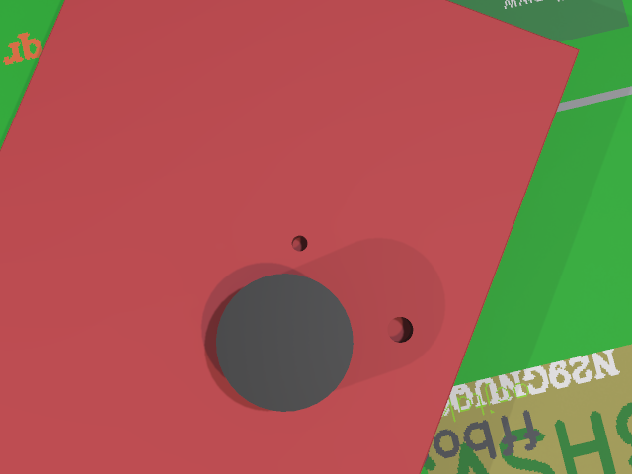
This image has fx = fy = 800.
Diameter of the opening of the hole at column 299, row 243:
5 millimetres
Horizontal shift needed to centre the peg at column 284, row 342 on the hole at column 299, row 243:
32 millimetres
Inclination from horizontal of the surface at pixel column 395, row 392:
0 deg
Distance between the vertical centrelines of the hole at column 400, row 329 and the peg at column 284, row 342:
37 millimetres
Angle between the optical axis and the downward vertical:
5 deg
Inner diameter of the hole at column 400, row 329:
8 millimetres
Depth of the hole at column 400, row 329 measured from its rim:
9 millimetres
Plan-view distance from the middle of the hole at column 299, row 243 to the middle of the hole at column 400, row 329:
43 millimetres
